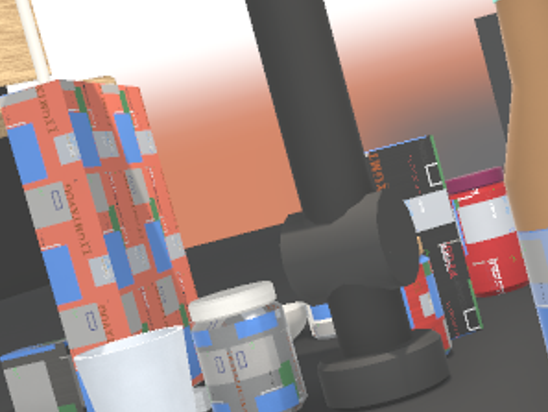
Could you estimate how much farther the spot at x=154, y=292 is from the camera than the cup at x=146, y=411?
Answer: Looks like 0.37 meters.
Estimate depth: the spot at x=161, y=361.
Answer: The depth is 0.67 meters.
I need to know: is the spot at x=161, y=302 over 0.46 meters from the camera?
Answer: Yes
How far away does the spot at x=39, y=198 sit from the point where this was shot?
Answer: The camera is 0.97 meters from the spot at x=39, y=198.
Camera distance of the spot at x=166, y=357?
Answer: Approximately 0.67 meters.
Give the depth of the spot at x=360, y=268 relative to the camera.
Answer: Somewhere near 0.75 meters.
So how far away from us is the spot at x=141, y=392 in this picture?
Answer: 0.66 meters or so.
